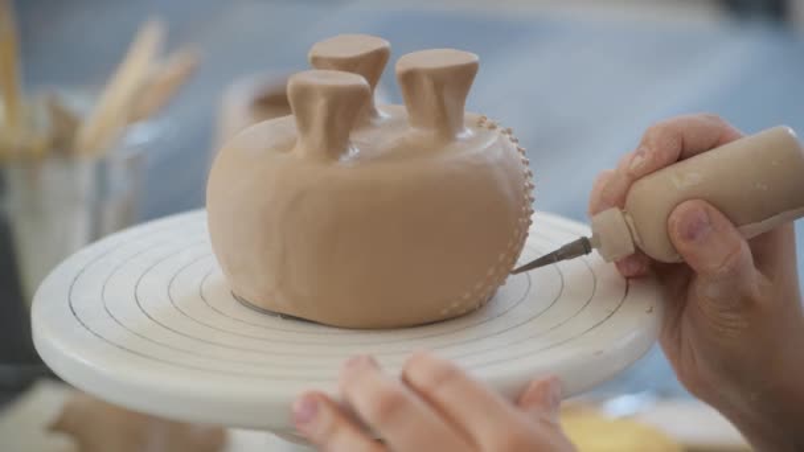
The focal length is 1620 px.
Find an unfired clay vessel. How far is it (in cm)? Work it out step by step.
Position in the image: (372, 194)
Edge pixels: (210, 229), (525, 160)
Apparent size = sqrt((525 - 210)^2 + (229 - 160)^2) = 322 px
True size: about 13.6 cm
Depth = focal length * true size / apparent size = 1620 * 13.6 / 322 = 68.4 cm
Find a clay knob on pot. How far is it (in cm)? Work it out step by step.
Position in the image: (325, 110)
Edge pixels: (315, 157), (335, 70)
Apparent size = sqrt((335 - 315)^2 + (157 - 70)^2) = 89 px
True size: about 3.7 cm
Depth = focal length * true size / apparent size = 1620 * 3.7 / 89 = 67.3 cm
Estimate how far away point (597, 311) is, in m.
0.70
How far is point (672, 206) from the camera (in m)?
0.71
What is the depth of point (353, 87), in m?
0.66
